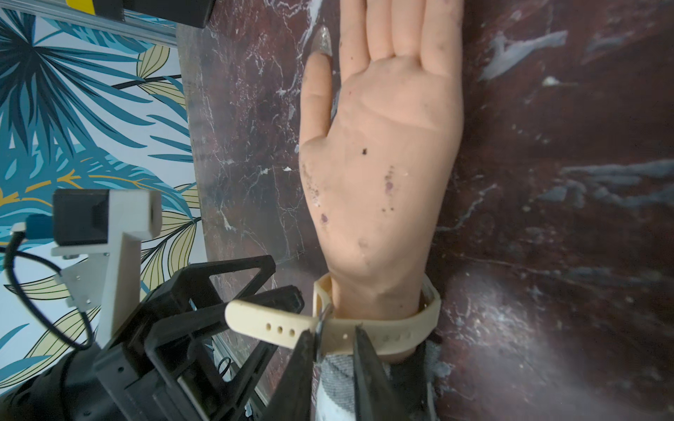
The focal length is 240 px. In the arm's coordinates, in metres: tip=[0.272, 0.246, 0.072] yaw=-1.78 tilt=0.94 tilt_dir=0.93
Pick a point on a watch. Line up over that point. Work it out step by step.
Watch: at (400, 335)
Going straight down, the gripper lands at: (333, 342)
Error right in the image ≈ 0.015 m
Error up in the image ≈ 0.001 m
Image right, in the arm's axes = (cos(yaw), sin(yaw)) = (cos(-1.78), sin(-1.78)) = (-0.208, -0.978)
Image up, in the arm's axes = (-sin(yaw), cos(yaw)) = (0.978, -0.208)
Move = error right · image right + error up · image up = 0.015 · (-0.208, -0.978) + 0.001 · (0.978, -0.208) = (-0.002, -0.015) m
Target = tip + move = (0.272, 0.246) + (-0.002, -0.015) = (0.270, 0.231) m
Length of the move = √((-0.002)² + (-0.015)²) = 0.015 m
Lined up to begin with (within 0.02 m)? 0.015 < 0.02, so yes
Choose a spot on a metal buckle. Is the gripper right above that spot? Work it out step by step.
Metal buckle: at (321, 320)
Going straight down, the gripper lands at: (333, 342)
Error right in the image ≈ -0.004 m
Error up in the image ≈ 0.007 m
Image right, in the arm's axes = (cos(yaw), sin(yaw)) = (cos(-1.78), sin(-1.78)) = (-0.208, -0.978)
Image up, in the arm's axes = (-sin(yaw), cos(yaw)) = (0.978, -0.208)
Move = error right · image right + error up · image up = -0.004 · (-0.208, -0.978) + 0.007 · (0.978, -0.208) = (0.008, 0.002) m
Target = tip + move = (0.272, 0.246) + (0.008, 0.002) = (0.280, 0.248) m
Length of the move = √(0.008² + 0.002²) = 0.008 m
Lined up (within 0.02 m)? 0.008 < 0.02, so yes
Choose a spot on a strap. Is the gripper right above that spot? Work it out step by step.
Strap: at (263, 322)
Going straight down, the gripper lands at: (333, 342)
Error right in the image ≈ -0.022 m
Error up in the image ≈ 0.004 m
Image right, in the arm's axes = (cos(yaw), sin(yaw)) = (cos(-1.78), sin(-1.78)) = (-0.208, -0.978)
Image up, in the arm's axes = (-sin(yaw), cos(yaw)) = (0.978, -0.208)
Move = error right · image right + error up · image up = -0.022 · (-0.208, -0.978) + 0.004 · (0.978, -0.208) = (0.008, 0.021) m
Target = tip + move = (0.272, 0.246) + (0.008, 0.021) = (0.280, 0.267) m
Length of the move = √(0.008² + 0.021²) = 0.022 m
Lined up (within 0.02 m)? 0.022 ≥ 0.02, so no
